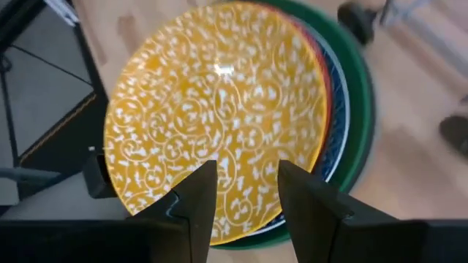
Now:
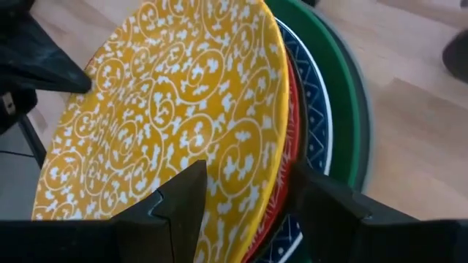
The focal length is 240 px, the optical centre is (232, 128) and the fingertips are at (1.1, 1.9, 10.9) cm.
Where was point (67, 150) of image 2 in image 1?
[130, 97]
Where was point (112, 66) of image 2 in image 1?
[179, 39]
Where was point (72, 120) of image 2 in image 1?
[135, 73]
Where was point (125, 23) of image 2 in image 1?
[201, 9]
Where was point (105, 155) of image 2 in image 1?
[169, 116]
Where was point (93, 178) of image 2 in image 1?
[156, 129]
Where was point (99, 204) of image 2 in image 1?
[163, 151]
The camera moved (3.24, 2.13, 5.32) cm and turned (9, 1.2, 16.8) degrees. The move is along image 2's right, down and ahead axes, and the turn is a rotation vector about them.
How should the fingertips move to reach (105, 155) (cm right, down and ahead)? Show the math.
Match in image 1: (169, 116)
Lens distortion: small
Corrected for the turn = (169, 116) rotated by (-9, -1.2, -16.8) degrees = (168, 173)
Parallax in x = 168 - 105 = 63 px
Pixels from centre = 168 - 232 = -64 px
Depth = (focal length * move right - pixels from centre * move ahead) / parallax = (240 * 3.24 - (-64) * 5.32) / 63 = (777.6 - (-340.48)) / 63 = 1118.08 / 63 = 17.7 cm
Right of the camera = (x - centre x) * depth / focal length = (105 - 232) * 17.7 / 240 = -9.4 cm
Down from the camera = (y - centre y) * depth / focal length = (155 - 128) * 17.7 / 240 = 2.0 cm
From the fingertips = (right, down, depth) - fingertips = (-9.4, 2.0, 17.7) - (1.1, 1.9, 10.9) = (-10.5, 0.1, 6.8) cm
Would the fingertips close on that exact spot? no
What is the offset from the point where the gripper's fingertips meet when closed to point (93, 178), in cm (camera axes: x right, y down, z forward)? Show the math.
Match in image 1: (156, 129)
Lens distortion: small
Corrected for the turn = (156, 129) rotated by (-9, -1.2, -16.8) degrees = (158, 190)
Parallax in x = 158 - 93 = 65 px
Pixels from centre = 158 - 232 = -74 px
Depth = (focal length * move right - pixels from centre * move ahead) / parallax = (240 * 3.24 - (-74) * 5.32) / 65 = (777.6 - (-393.68)) / 65 = 1171.28 / 65 = 18.0 cm
Right of the camera = (x - centre x) * depth / focal length = (93 - 232) * 18.0 / 240 = -10.4 cm
Down from the camera = (y - centre y) * depth / focal length = (178 - 128) * 18.0 / 240 = 3.8 cm
From the fingertips = (right, down, depth) - fingertips = (-10.4, 3.8, 18.0) - (1.1, 1.9, 10.9) = (-11.5, 1.9, 7.1) cm
Would the fingertips close on that exact spot? no
